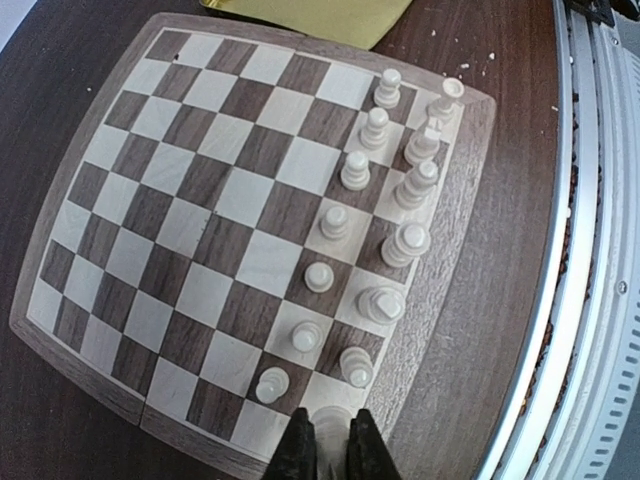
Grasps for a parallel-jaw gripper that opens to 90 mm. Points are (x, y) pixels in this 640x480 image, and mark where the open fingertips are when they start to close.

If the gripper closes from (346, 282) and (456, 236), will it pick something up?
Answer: No

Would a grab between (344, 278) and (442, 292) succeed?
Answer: No

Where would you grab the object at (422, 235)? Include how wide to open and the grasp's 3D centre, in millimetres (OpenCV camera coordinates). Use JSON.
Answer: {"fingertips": [[361, 215], [439, 278]], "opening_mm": 51, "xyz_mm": [36, -1, 165]}

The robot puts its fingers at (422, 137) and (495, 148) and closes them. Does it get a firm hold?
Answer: No

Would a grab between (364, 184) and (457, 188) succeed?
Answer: Yes

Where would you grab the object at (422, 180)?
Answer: [[369, 189], [453, 190]]

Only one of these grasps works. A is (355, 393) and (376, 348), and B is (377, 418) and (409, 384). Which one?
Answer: A

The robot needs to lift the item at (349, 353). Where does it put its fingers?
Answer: [[339, 383], [374, 350]]

